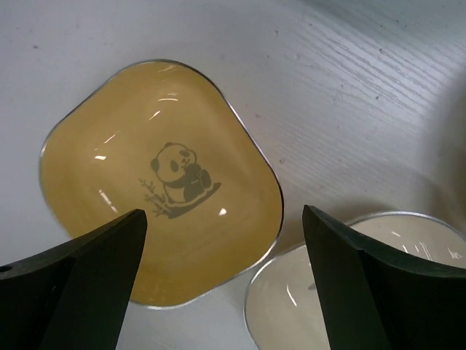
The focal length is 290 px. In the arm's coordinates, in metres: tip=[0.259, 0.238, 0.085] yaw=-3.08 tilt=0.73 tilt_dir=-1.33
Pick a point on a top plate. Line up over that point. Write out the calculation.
Top plate: at (156, 144)
Where the gripper would land: (240, 191)
Error right in the image ≈ -0.060 m
Error up in the image ≈ 0.034 m
Image right, in the arm's axes = (cos(yaw), sin(yaw)) = (cos(-3.08), sin(-3.08)) = (-0.998, -0.062)
Image up, in the arm's axes = (-sin(yaw), cos(yaw)) = (0.062, -0.998)
Move = error right × image right + error up × image up = -0.060 × (-0.998, -0.062) + 0.034 × (0.062, -0.998) = (0.062, -0.030) m
Goal = tip + move = (0.259, 0.238) + (0.062, -0.030) = (0.321, 0.208) m
Distance to move = √(0.062² + (-0.030)²) = 0.069 m
Lined up already (within 0.02 m)? 0.069 ≥ 0.02, so no
